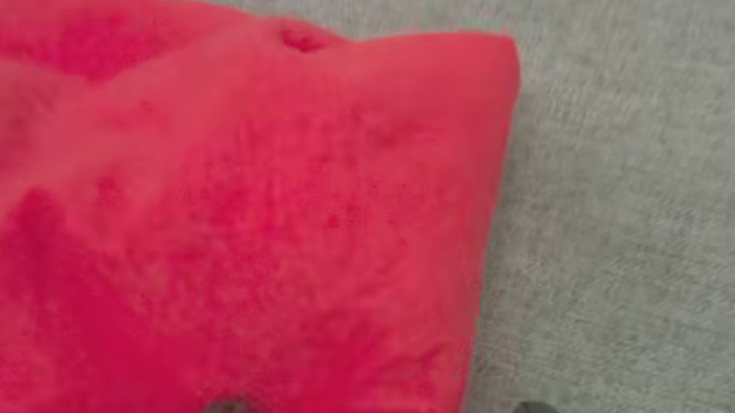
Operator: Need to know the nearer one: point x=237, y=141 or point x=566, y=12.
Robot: point x=237, y=141
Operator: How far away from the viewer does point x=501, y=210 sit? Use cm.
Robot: 12.3
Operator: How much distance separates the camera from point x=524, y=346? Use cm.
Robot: 11.2
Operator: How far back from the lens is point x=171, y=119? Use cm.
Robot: 11.7
